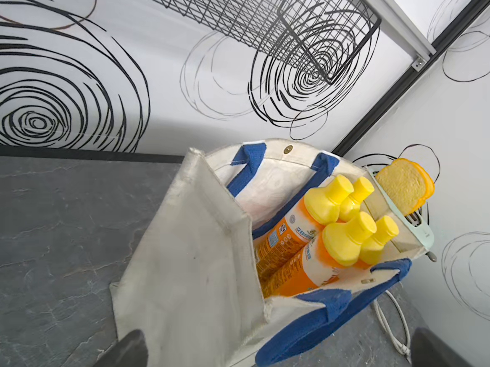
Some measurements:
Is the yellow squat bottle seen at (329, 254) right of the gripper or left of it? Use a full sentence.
To center on the yellow squat bottle seen at (329, 254), the arm must translate right.
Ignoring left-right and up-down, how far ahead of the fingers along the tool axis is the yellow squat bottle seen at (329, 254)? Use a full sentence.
The fingertips would draw level with the yellow squat bottle seen at (329, 254) after a forward move of 20.6 cm.
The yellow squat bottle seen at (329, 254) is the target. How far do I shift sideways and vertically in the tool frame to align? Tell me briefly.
You'd move 6.3 cm right and 14.6 cm down.
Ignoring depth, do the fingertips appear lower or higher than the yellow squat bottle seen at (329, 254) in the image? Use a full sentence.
The fingertips are lower in the image.
